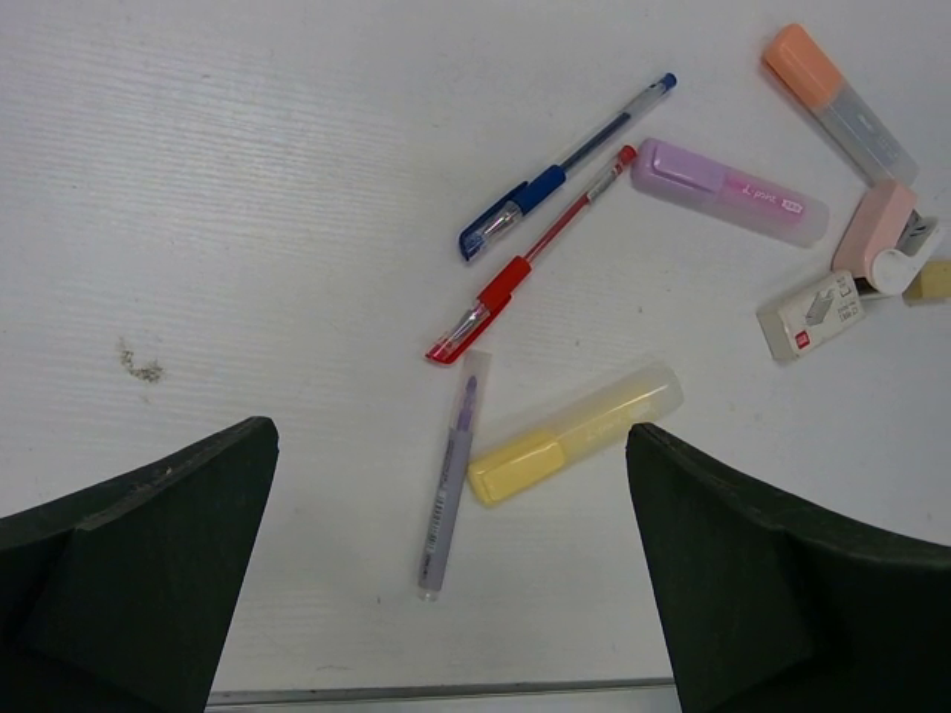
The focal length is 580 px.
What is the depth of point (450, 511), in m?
0.272
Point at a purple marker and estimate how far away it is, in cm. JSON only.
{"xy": [681, 177], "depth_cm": 29.0}
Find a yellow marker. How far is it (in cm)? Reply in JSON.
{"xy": [596, 422], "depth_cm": 28.7}
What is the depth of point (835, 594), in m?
0.064
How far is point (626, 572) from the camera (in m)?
0.300
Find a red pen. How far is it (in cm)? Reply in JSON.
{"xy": [494, 297], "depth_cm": 27.4}
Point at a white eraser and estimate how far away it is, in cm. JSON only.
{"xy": [807, 318], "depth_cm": 30.8}
